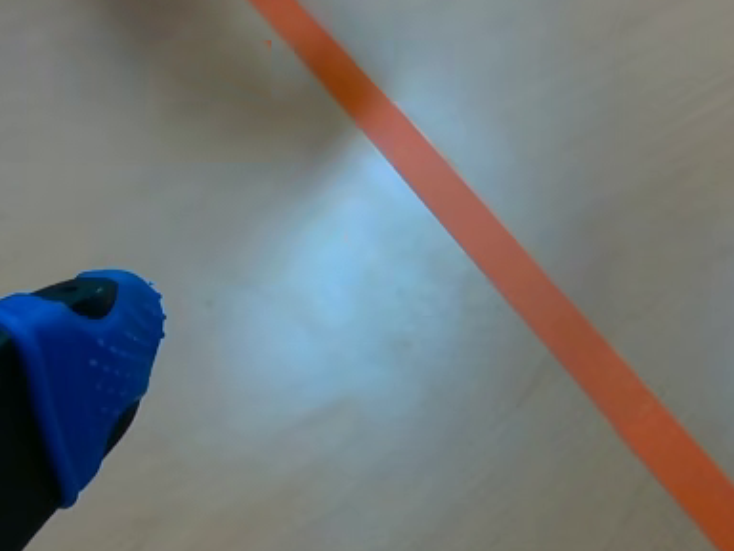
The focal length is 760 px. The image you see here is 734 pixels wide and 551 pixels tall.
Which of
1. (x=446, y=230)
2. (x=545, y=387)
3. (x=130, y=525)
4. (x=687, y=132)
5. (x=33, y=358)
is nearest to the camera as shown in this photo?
(x=33, y=358)

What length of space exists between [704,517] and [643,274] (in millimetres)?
88

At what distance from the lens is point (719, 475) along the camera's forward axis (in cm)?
24.5

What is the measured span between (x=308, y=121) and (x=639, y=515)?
0.622ft

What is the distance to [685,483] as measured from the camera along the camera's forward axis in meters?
0.244

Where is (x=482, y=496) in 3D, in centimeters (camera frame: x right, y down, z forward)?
(3.7, 7.1, 24.0)

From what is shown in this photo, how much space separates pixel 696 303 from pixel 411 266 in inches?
4.18

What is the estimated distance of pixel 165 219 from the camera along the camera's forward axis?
0.281 metres

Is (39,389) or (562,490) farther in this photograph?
(562,490)

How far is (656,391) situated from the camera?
25.7 centimetres

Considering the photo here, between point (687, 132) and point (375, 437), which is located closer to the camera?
point (375, 437)

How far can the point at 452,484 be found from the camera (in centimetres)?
24.2

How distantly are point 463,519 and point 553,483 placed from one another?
0.032 m

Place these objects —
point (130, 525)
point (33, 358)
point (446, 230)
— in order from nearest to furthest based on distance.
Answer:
point (33, 358), point (130, 525), point (446, 230)

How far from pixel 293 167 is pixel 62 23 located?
0.403 ft

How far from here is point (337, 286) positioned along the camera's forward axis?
0.272 m

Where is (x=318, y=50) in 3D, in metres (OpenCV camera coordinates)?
(-0.020, -0.096, 0.319)

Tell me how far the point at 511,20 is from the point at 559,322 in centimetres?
14.5

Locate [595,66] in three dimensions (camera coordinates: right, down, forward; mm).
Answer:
(99, -91, 321)

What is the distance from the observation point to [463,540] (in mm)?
234

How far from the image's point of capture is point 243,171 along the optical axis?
292mm

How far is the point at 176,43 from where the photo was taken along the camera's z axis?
1.046ft
